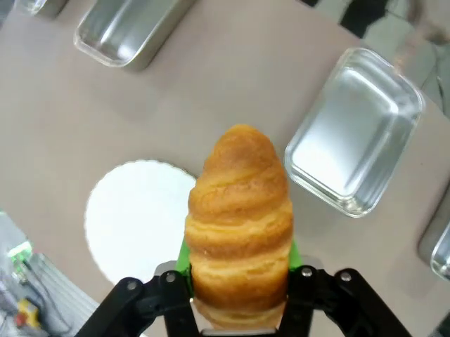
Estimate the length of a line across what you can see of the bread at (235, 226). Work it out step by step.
Real size: about 4.7 cm
Edge pixels: (185, 226), (292, 226)
Size in the image = 292 - 185 = 107 px
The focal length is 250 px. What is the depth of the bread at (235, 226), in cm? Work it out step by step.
Distance = focal length * real size / size in the image = 250 * 4.7 / 107 = 11.0 cm
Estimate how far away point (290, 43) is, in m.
0.30
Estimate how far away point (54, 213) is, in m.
0.38
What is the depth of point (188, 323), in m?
0.08
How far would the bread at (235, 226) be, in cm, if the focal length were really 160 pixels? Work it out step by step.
Distance = focal length * real size / size in the image = 160 * 4.7 / 107 = 7.0 cm
